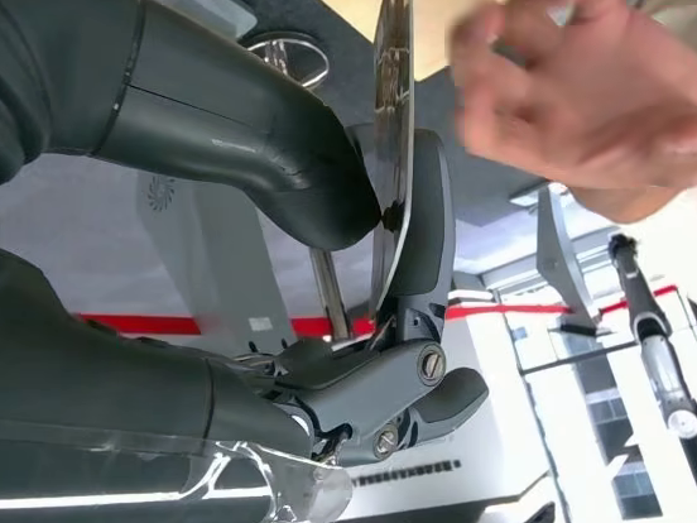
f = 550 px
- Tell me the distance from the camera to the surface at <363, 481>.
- 21.3 ft
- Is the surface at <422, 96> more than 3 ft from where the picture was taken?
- yes
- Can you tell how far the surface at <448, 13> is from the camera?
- 1.7 ft
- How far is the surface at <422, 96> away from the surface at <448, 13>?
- 5.7 ft
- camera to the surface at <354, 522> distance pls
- 21.4 ft
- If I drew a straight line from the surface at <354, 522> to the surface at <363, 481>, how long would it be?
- 1.7 ft
